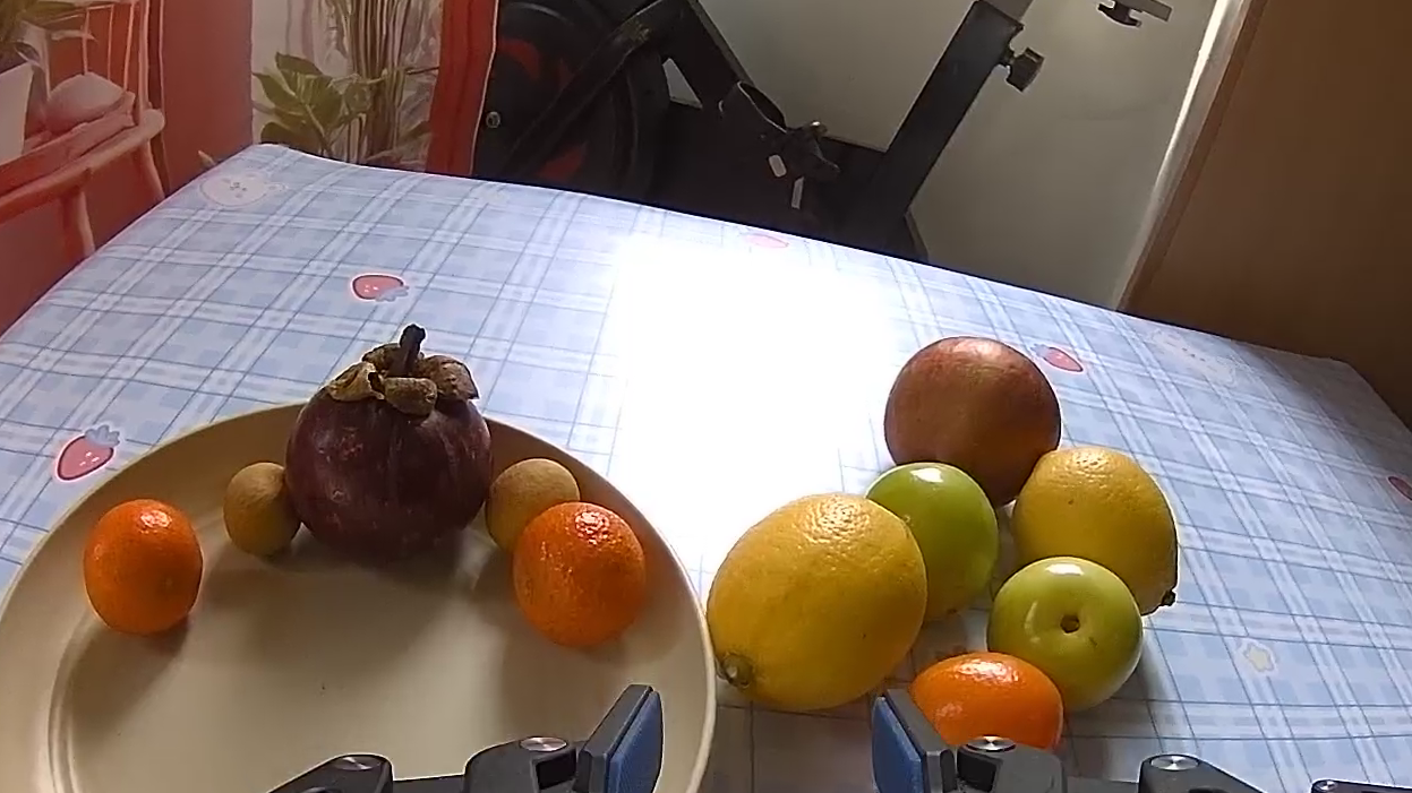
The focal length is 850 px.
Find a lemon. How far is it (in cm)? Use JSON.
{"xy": [819, 600], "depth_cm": 20.6}
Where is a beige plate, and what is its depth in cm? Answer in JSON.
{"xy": [113, 742], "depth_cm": 16.5}
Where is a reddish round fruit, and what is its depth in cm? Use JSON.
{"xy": [969, 406], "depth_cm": 29.3}
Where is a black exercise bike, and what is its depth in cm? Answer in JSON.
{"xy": [580, 110], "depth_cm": 111.4}
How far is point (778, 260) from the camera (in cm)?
47.0
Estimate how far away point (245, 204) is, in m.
0.405
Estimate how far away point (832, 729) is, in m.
0.236
